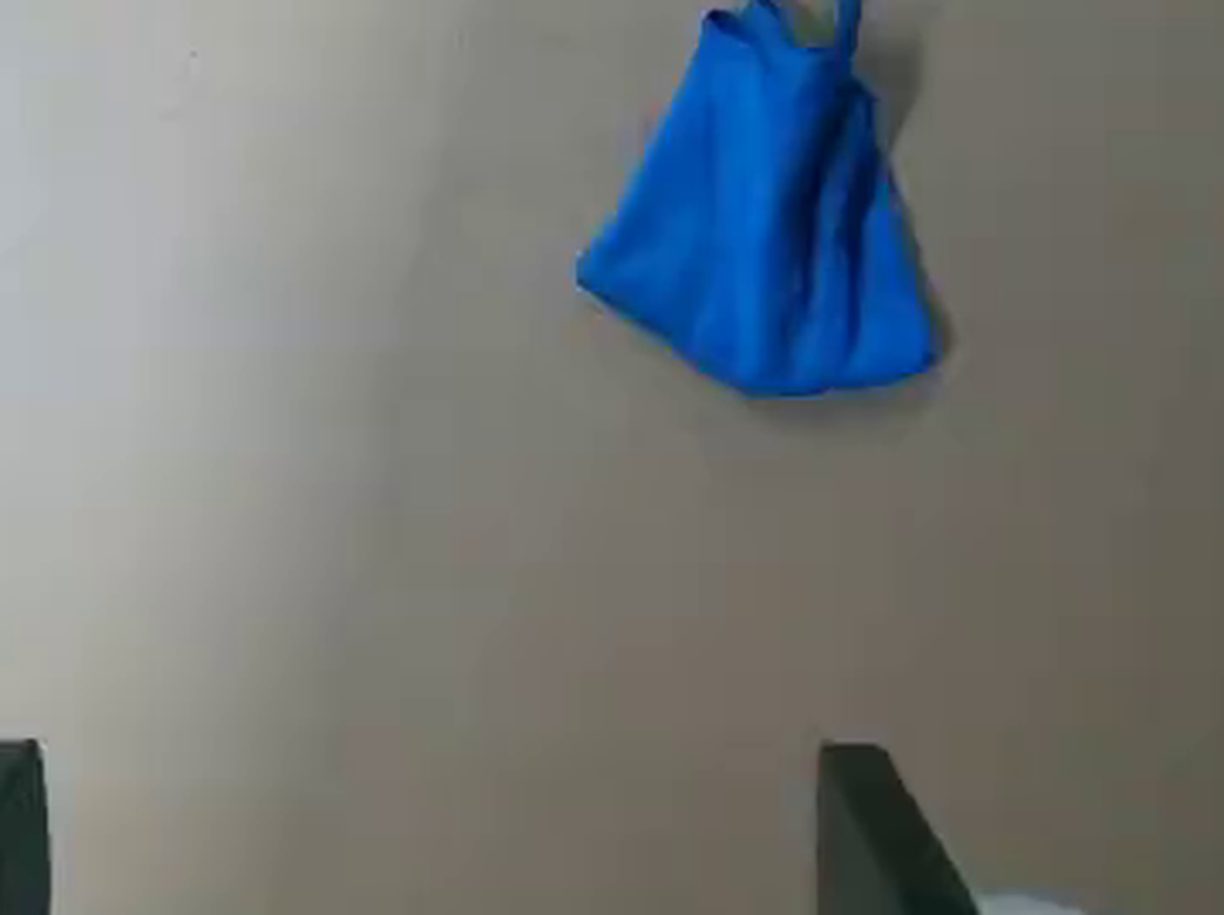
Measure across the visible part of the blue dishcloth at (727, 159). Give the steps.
True size ~ 16.0 cm
Edges: (701, 26), (773, 395)
Apparent size = sqrt((773 - 701)**2 + (395 - 26)**2) = 376 px
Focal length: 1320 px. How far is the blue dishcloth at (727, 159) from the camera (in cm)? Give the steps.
Distance = focal length * true size / apparent size = 1320 * 16.0 / 376 = 56.2 cm
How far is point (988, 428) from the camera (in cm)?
57.5
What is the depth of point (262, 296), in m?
0.579
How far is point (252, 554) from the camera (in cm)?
59.5
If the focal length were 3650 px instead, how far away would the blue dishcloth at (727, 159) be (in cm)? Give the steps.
Distance = focal length * true size / apparent size = 3650 * 16.0 / 376 = 155.3 cm
